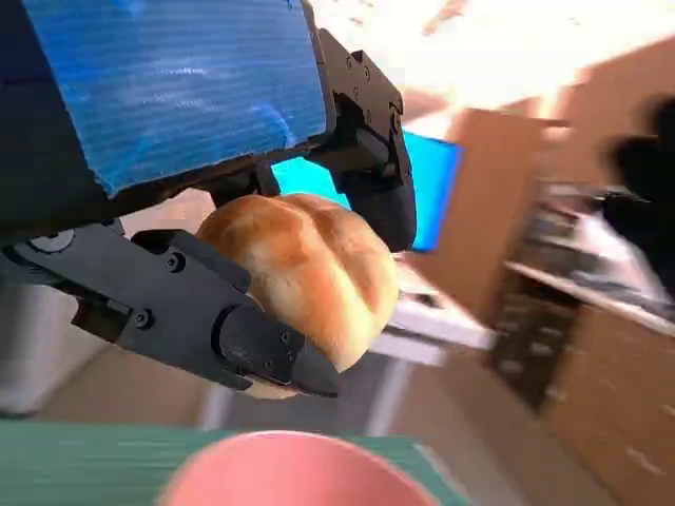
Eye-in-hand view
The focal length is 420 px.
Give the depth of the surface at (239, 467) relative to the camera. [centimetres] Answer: Roughly 29 cm.
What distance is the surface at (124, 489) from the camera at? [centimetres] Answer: It's 34 cm away.
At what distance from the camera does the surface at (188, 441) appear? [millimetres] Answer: About 417 mm.
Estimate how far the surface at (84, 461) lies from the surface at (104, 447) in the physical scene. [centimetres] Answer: Somewhere around 2 cm.
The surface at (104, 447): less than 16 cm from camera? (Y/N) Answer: N
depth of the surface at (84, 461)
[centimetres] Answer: Estimated at 35 cm.
